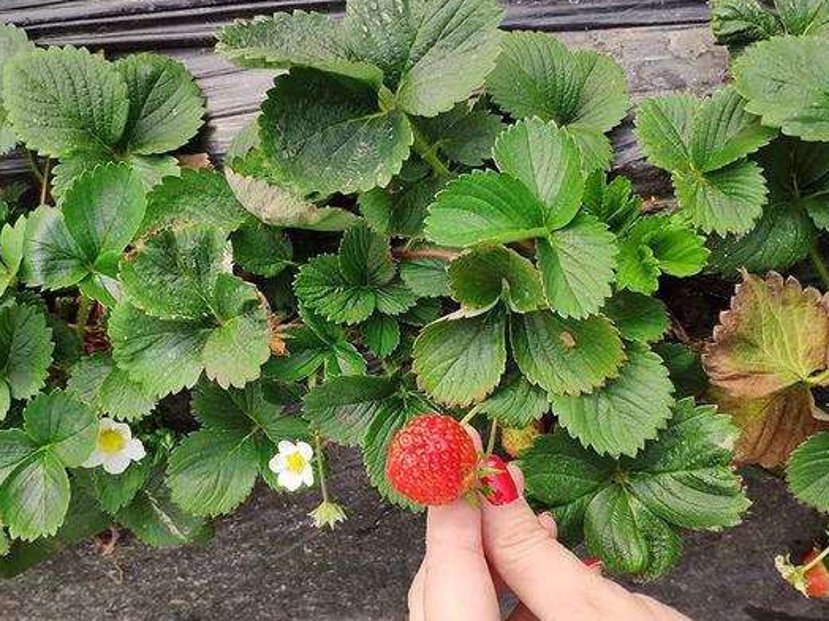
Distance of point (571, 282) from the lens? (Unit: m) 0.537m
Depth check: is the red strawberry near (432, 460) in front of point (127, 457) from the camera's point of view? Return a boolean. true
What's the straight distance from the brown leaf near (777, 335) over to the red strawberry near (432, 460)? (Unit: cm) 16.9cm
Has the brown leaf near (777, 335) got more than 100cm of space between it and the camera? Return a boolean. false
